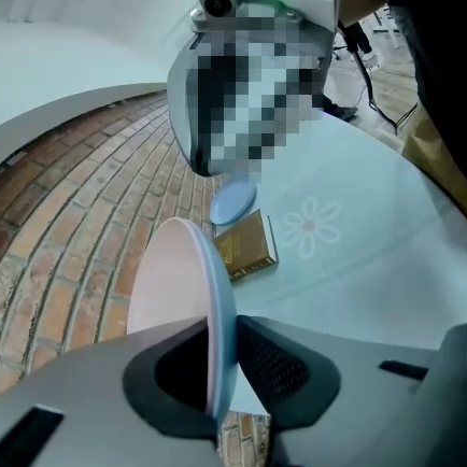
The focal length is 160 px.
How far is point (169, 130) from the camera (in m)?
0.979
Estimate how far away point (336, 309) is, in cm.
26.9
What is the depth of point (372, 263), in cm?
24.9
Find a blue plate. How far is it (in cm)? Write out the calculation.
Location: (235, 201)
Opposite edges: (211, 222), (251, 181)
Size in pixels = √((251 − 211)² + (222 − 181)²) = 57 px
True size ≈ 24.6 cm
Distance from the camera = focal length × true size / size in pixels = 160 × 24.6 / 57 = 69.1 cm
